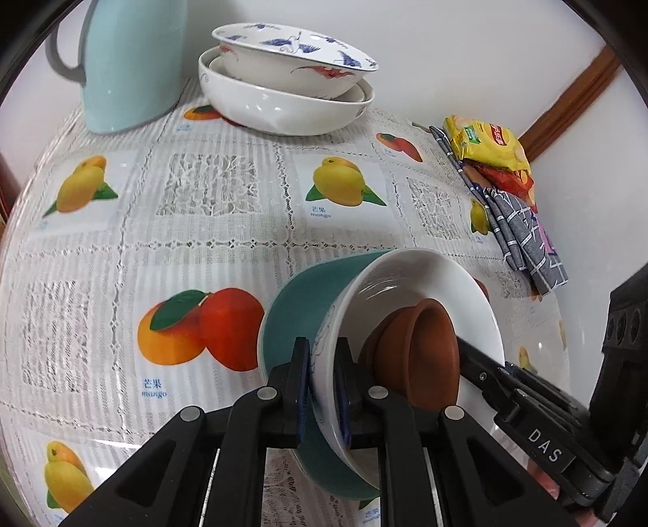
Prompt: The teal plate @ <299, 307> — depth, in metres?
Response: It's about 0.116 m away.

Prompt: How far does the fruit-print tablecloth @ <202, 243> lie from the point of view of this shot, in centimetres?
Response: 15.5 cm, roughly.

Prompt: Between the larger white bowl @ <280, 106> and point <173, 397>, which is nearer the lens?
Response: Point <173, 397> is closer.

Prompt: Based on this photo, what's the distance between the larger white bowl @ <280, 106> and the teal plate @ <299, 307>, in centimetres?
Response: It comes to 16.3 cm.

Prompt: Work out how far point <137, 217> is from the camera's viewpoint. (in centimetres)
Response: About 14.2 cm from the camera.

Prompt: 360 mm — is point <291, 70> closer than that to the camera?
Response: yes

